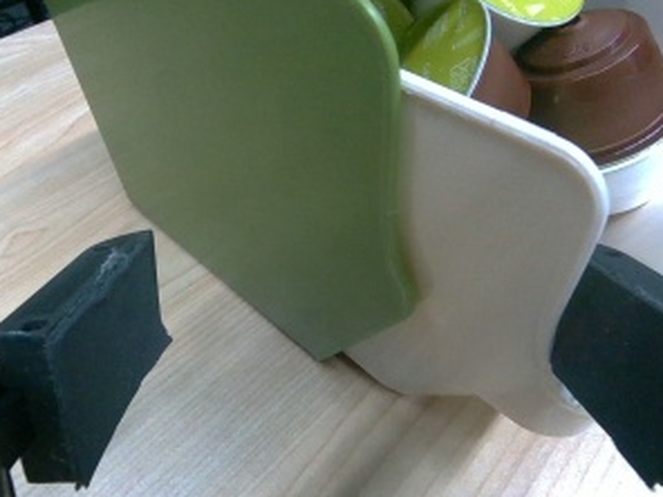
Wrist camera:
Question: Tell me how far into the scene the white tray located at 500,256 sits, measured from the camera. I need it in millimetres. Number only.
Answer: 77

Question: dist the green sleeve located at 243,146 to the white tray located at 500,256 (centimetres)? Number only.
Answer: 6.8

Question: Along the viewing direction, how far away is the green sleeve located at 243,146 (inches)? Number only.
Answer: 4.6

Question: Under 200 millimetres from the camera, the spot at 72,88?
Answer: nope

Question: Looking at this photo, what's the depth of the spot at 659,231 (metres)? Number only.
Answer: 0.155

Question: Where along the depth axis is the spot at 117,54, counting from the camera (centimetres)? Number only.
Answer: 13.6

